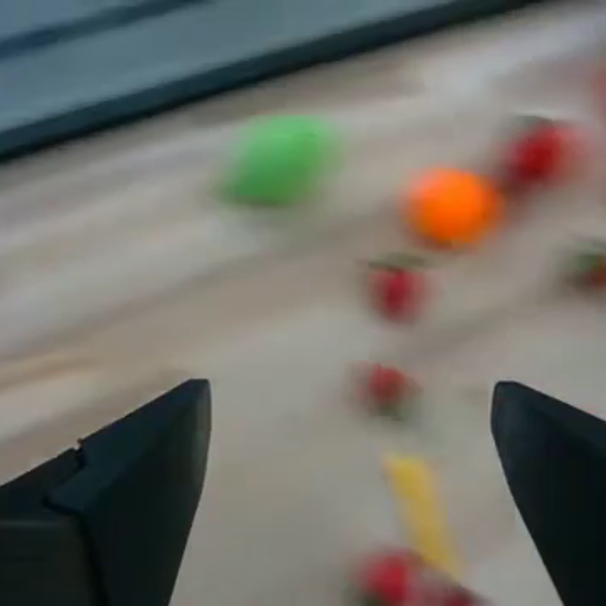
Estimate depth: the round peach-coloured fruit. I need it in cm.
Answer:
35.2 cm.
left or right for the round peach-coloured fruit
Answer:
Right.
